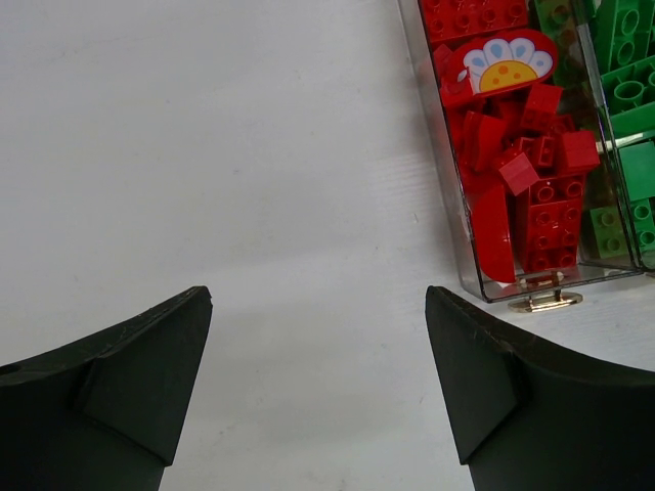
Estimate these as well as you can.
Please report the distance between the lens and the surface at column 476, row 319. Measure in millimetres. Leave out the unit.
105

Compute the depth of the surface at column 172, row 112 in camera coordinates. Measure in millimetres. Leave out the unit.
300

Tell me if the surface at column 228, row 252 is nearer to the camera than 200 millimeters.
Nope

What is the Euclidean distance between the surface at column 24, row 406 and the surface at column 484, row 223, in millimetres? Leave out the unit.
218

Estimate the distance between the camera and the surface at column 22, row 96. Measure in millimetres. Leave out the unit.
317

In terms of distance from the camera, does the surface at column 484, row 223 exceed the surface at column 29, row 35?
Nope

